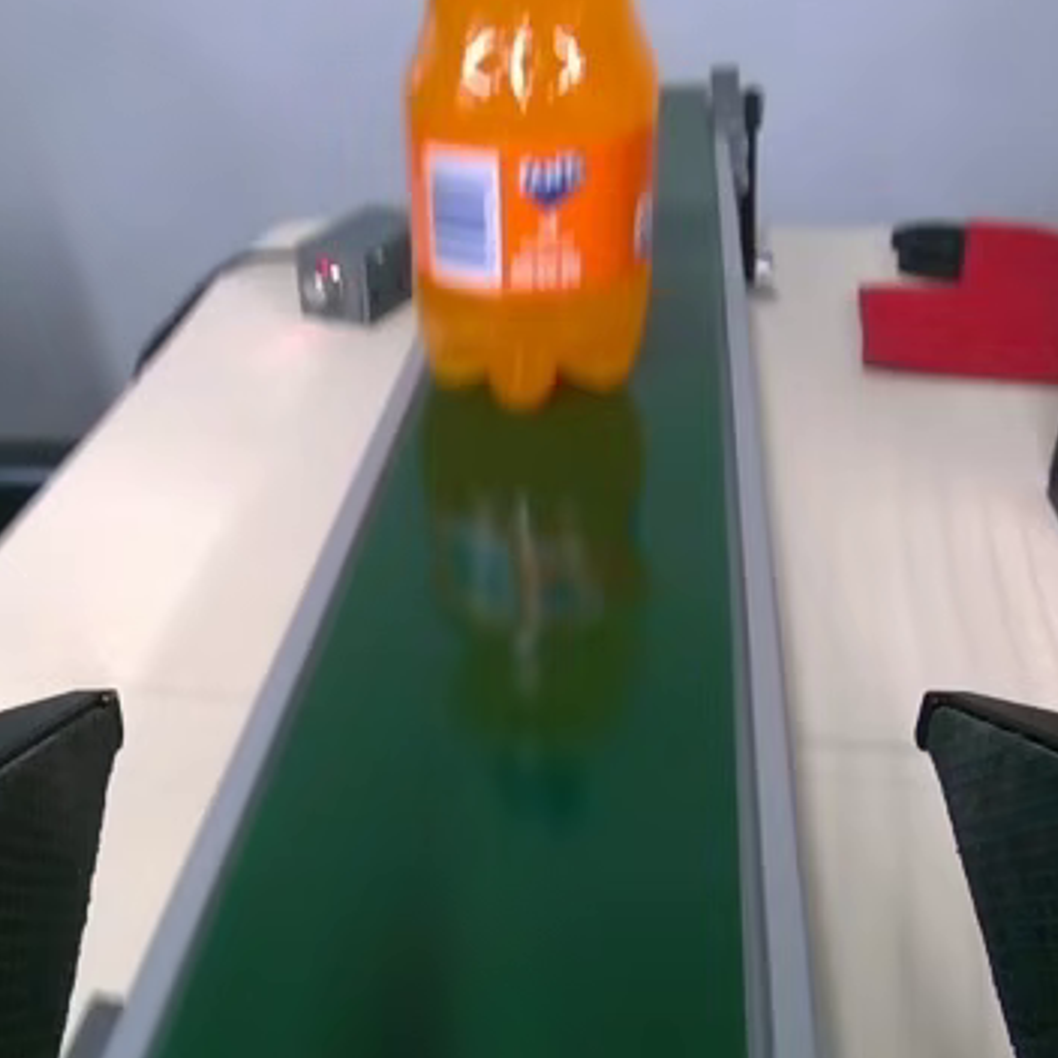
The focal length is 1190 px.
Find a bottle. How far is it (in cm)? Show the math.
Position in the image: (536, 76)
Edge pixels: (411, 158), (654, 154)
Span in the image = √((654 - 411)² + (158 - 154)²) = 243 px
Real span ≈ 6.1 cm
Distance from the camera = focal length × real span / span in the image = 1190 × 6.1 / 243 = 29.9 cm
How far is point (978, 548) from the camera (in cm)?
36.9
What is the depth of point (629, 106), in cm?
28.7
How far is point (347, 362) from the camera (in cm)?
52.5
